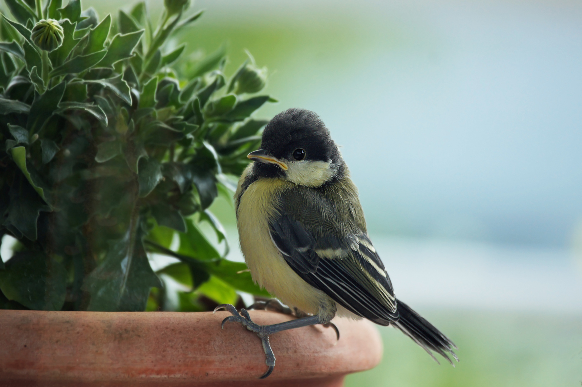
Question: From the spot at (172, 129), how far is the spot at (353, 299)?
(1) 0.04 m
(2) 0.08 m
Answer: (2) 0.08 m

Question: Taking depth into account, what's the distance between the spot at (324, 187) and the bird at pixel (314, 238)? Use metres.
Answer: 0.03 m.

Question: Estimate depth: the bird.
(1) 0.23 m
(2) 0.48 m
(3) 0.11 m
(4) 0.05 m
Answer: (1) 0.23 m

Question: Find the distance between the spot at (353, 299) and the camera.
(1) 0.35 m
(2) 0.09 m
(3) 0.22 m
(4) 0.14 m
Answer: (3) 0.22 m

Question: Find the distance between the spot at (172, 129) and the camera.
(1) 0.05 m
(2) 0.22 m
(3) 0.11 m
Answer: (2) 0.22 m

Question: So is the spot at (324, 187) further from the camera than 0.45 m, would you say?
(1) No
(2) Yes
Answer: (1) No

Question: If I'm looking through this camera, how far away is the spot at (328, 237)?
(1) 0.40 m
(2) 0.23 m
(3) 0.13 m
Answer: (2) 0.23 m

